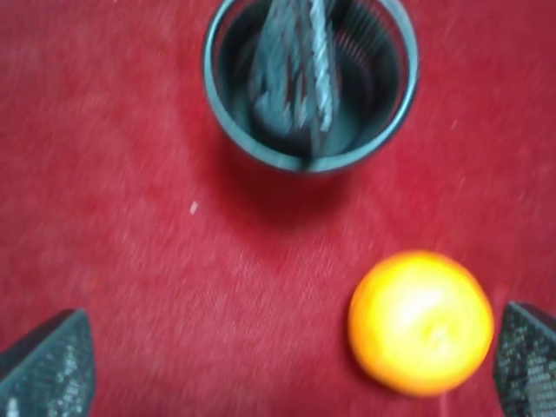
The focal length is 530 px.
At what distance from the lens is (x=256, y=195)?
313 millimetres

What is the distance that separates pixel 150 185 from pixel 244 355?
0.116m

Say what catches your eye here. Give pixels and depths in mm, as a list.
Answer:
- cup [213,86]: 213 mm
- tube [295,69]: 201 mm

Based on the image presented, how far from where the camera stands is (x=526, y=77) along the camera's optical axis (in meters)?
0.312

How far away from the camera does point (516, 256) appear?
1.043 ft

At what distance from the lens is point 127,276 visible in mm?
315

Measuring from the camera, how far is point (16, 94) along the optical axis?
30.8cm

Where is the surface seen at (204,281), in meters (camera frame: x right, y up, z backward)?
(-0.045, -0.043, -0.316)

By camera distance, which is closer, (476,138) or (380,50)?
(380,50)

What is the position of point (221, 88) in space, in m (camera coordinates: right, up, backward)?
(-0.026, 0.055, -0.241)

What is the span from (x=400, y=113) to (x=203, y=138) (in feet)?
0.432

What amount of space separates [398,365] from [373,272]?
0.050 m

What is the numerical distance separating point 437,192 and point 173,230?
6.23 inches

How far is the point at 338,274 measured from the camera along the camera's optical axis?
1.040 feet

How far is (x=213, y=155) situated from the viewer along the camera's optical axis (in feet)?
1.022

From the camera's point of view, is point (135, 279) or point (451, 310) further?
point (135, 279)

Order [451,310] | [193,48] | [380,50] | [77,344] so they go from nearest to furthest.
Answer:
1. [77,344]
2. [380,50]
3. [451,310]
4. [193,48]

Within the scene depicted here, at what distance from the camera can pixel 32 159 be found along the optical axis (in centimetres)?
31.0
